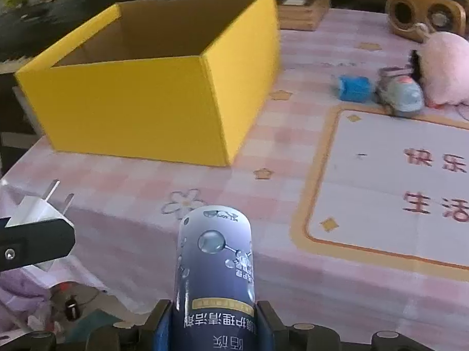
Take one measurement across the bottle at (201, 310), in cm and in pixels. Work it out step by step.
Actual span ≈ 2.8 cm
Edge pixels: (172, 311), (254, 309)
Span in pixels = √((254 - 172)² + (311 - 309)²) = 82 px
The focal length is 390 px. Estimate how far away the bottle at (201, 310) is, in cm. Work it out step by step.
Distance from the camera = focal length · actual span / span in pixels = 390 · 2.8 / 82 = 13.3 cm
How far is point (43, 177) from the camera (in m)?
0.423
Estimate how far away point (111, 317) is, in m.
1.141
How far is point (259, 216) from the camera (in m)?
0.320
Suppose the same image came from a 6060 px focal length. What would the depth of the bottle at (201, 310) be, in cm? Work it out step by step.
Distance from the camera = focal length · actual span / span in pixels = 6060 · 2.8 / 82 = 206.9 cm
